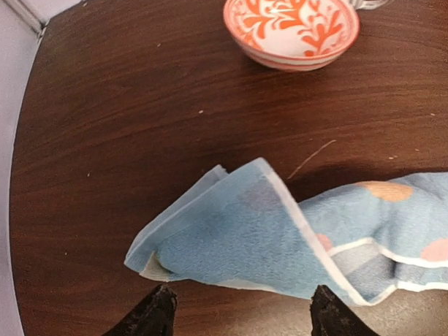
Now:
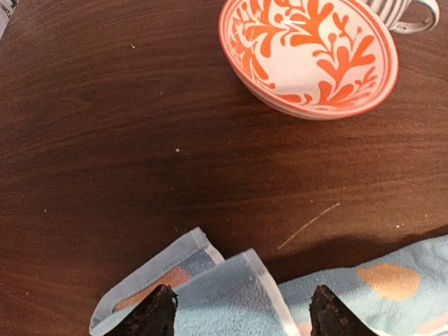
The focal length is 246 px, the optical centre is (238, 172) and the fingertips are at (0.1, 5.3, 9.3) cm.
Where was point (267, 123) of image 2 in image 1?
[268, 86]
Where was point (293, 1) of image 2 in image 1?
out of view
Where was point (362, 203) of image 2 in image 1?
[355, 139]
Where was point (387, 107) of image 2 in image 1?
[366, 66]
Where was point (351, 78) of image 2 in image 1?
[328, 44]
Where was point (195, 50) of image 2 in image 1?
[208, 42]
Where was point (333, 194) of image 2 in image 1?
[328, 133]
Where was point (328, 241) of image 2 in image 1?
[330, 170]
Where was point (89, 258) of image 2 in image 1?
[128, 208]
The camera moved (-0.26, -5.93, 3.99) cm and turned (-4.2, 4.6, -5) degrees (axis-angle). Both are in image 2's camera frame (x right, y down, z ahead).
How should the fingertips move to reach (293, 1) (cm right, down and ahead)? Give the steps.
Match in image 1: out of view, so can't triangulate
Depth ≈ 15.1 cm
Right of the camera ≈ 4.1 cm
Down from the camera ≈ -12.9 cm
Offset = (right, down, depth) - fingertips = (4.1, -12.9, 15.1) - (0.1, 5.3, 9.3) = (4.0, -18.2, 5.8) cm
Would closing now pinch that exact spot? no
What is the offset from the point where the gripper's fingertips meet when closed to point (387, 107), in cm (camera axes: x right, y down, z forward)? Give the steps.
Match in image 1: (366, 66)
Lens distortion: too large to triangulate
Depth ≈ 18.2 cm
Right of the camera ≈ 12.9 cm
Down from the camera ≈ -5.7 cm
Offset = (right, down, depth) - fingertips = (12.9, -5.7, 18.2) - (0.1, 5.3, 9.3) = (12.8, -11.0, 8.9) cm
Would closing now pinch that exact spot? no
